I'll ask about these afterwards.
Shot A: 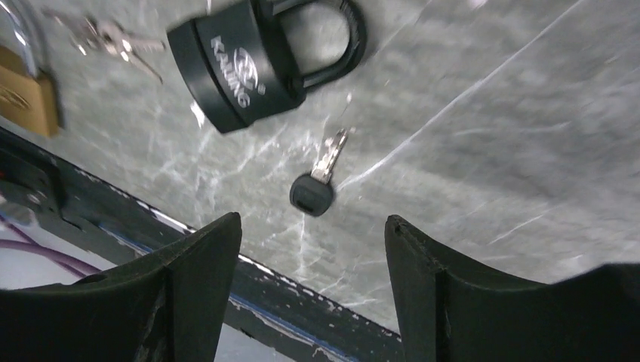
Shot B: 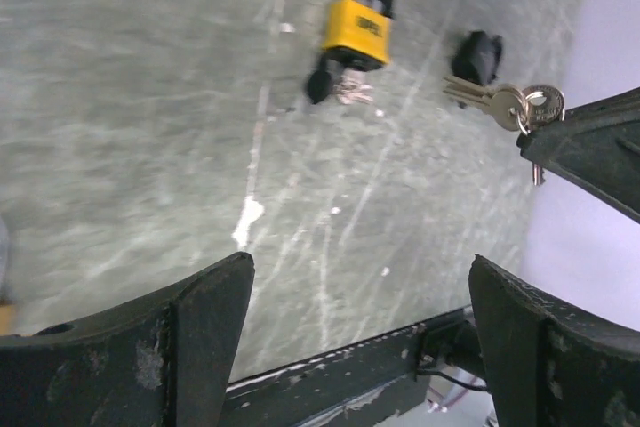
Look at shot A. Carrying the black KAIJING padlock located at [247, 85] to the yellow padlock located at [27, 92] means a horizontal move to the left in the frame.
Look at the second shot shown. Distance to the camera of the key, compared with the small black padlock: closer.
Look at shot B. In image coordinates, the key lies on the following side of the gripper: right.
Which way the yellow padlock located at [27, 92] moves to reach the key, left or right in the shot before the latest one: right.
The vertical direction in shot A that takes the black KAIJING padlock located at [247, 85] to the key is down.
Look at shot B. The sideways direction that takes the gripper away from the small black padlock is left.
